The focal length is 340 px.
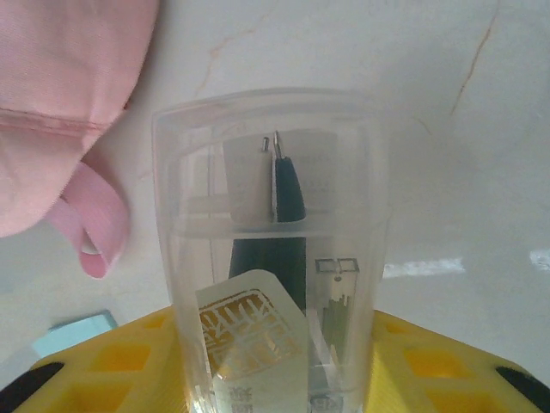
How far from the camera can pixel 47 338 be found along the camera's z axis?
277 mm

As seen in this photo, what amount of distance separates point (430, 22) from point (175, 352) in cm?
13.2

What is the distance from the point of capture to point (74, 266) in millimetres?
237

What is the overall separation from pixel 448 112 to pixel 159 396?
0.419ft

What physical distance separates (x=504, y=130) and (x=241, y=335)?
0.116 meters

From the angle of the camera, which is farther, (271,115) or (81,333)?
(81,333)

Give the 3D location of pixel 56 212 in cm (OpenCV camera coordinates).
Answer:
(-14.5, 0.5, 22.4)

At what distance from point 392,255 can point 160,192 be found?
0.122m

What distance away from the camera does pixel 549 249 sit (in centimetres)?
12.6

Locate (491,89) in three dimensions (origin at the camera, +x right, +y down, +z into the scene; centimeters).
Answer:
(7.8, -4.1, 11.8)

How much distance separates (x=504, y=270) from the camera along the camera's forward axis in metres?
0.134

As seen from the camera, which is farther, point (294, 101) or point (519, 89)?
point (294, 101)

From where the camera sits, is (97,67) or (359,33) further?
(97,67)

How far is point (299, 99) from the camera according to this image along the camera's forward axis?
14.4cm

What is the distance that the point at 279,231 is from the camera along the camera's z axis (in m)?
0.076

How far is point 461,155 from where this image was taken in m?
0.127

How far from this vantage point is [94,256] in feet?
0.736
